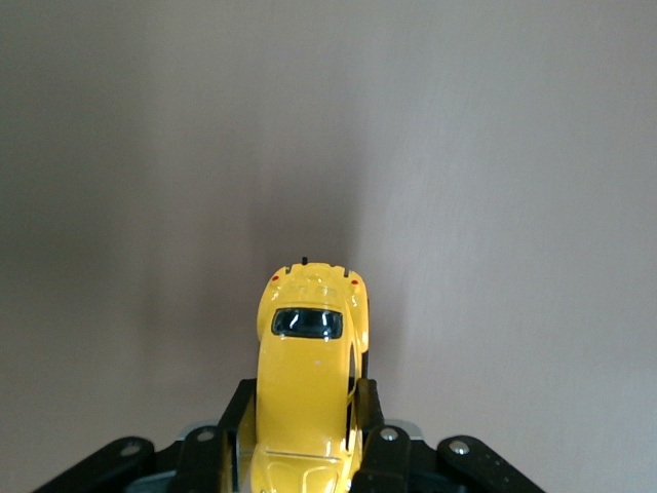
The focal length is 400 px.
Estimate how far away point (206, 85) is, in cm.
19.3
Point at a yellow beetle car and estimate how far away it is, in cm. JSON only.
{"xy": [313, 315], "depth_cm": 14.6}
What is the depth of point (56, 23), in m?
0.192
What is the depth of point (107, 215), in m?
0.201
